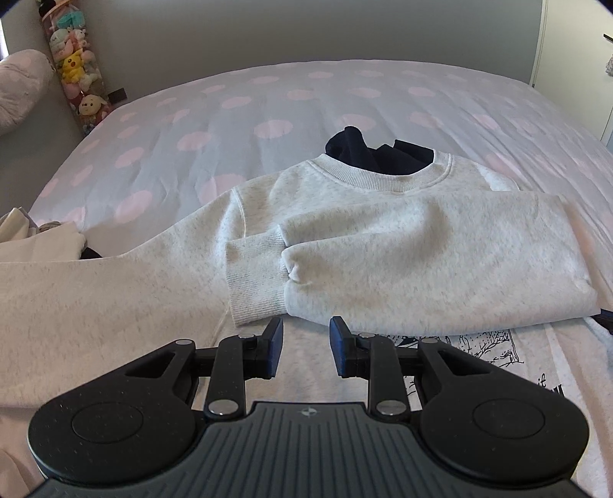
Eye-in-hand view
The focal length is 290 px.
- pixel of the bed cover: (229,114)
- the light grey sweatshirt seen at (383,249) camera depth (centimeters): 25
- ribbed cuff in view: yes
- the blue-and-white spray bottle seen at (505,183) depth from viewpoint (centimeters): not in this picture
